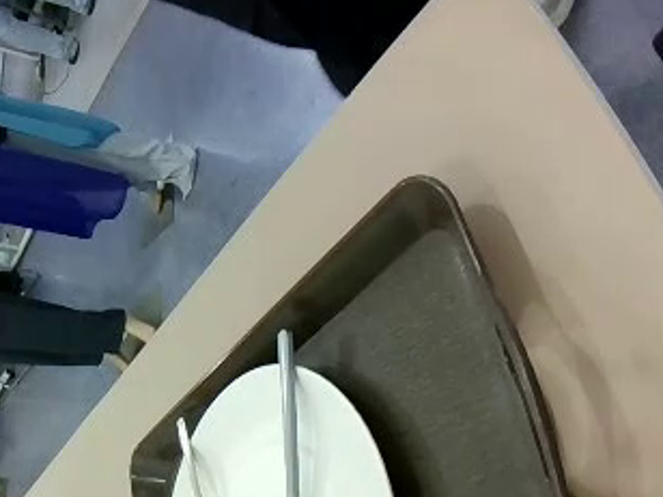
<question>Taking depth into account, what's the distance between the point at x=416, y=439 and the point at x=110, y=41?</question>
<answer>About 11.9 ft apart.</answer>
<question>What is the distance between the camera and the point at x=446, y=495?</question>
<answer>The point at x=446, y=495 sits about 1.2 ft away.</answer>
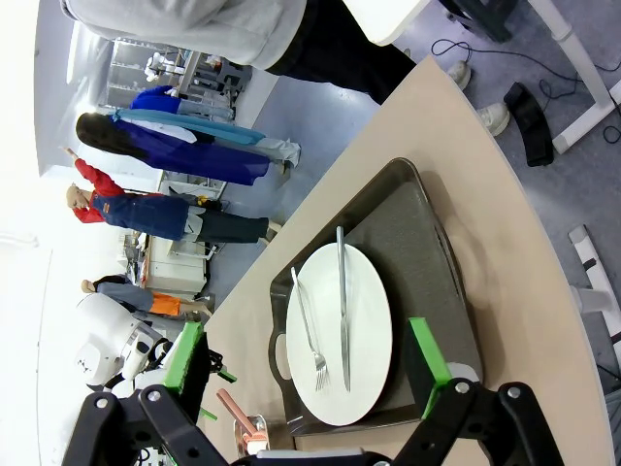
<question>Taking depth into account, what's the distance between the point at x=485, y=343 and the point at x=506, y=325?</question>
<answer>About 0.1 ft apart.</answer>
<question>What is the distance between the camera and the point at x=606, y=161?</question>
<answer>The point at x=606, y=161 sits about 2.7 ft away.</answer>
